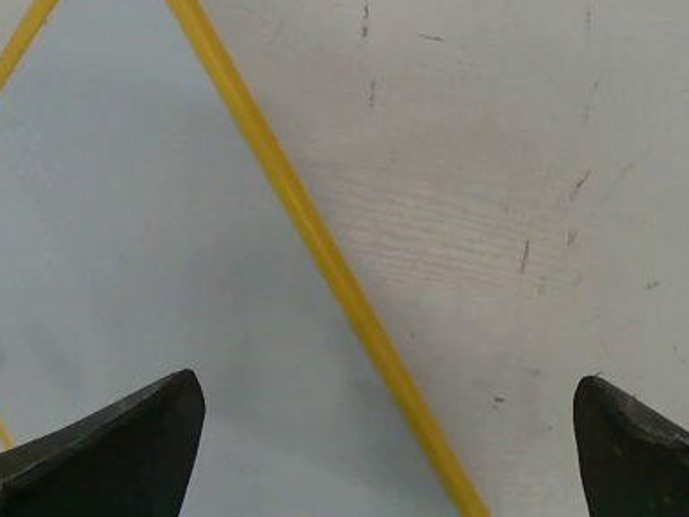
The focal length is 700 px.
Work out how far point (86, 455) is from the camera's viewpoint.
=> 10.3 centimeters
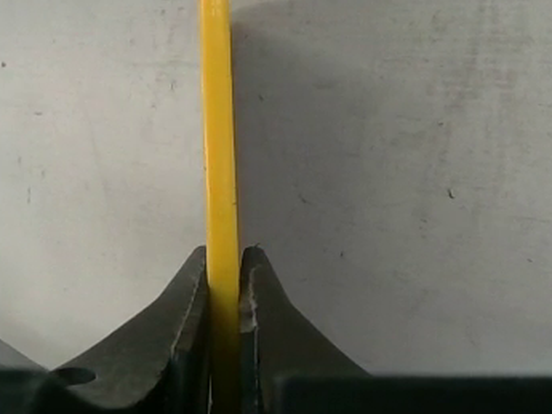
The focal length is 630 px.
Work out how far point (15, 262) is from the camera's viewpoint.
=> 46.1 centimeters
